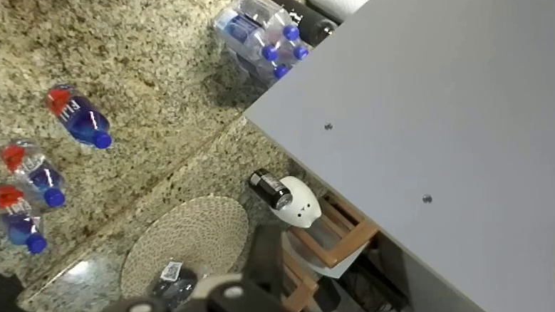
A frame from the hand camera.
**Question:** In terms of distance from the camera, does pixel x=306, y=271 exceed the bench at x=147, y=22? (yes/no)
**Answer:** yes

**Question:** Estimate the distance from the camera to pixel x=31, y=284.
**Answer:** approx. 1.22 m

**Question:** Depth of pixel x=319, y=261 from the viewer?
**Answer:** approx. 2.01 m

**Question:** Could you tell me how far apart pixel x=306, y=271 and the bench at x=147, y=22 really are?
**Answer:** approx. 1.32 m

**Question:** Please identify which of pixel x=429, y=32 and pixel x=141, y=120 is nearest the camera.
**Answer:** pixel x=429, y=32

**Question:** What depth would a depth sensor at the camera report for pixel x=167, y=240?
**Answer:** approx. 1.29 m

